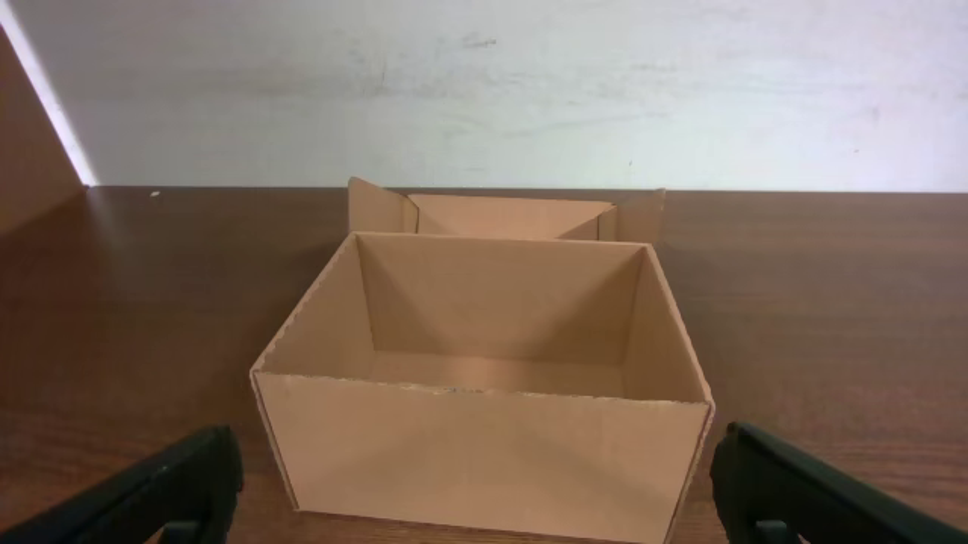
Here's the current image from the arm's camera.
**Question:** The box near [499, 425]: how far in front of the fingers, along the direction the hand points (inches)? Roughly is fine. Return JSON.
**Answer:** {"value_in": 4}

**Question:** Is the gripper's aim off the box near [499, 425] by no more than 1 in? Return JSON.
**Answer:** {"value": false}

